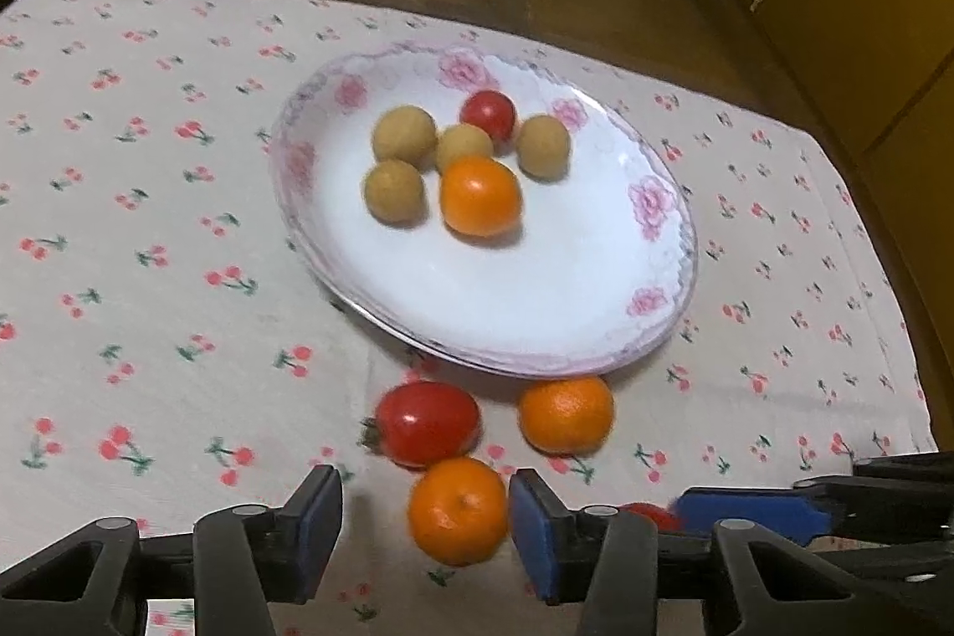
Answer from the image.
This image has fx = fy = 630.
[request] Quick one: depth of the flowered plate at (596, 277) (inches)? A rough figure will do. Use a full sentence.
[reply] The flowered plate at (596, 277) appears at a camera distance of 11 in.
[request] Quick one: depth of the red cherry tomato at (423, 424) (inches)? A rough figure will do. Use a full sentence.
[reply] The red cherry tomato at (423, 424) appears at a camera distance of 8 in.
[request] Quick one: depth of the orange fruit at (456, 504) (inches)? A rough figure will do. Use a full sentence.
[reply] The orange fruit at (456, 504) appears at a camera distance of 7 in.
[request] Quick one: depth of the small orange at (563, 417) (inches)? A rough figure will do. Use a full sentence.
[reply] The small orange at (563, 417) appears at a camera distance of 8 in.
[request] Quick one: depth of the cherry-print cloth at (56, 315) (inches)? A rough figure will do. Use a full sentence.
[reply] The cherry-print cloth at (56, 315) appears at a camera distance of 8 in.
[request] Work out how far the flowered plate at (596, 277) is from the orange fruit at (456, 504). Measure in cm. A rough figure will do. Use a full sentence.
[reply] Measured point to point, the flowered plate at (596, 277) and the orange fruit at (456, 504) are 13 cm apart.
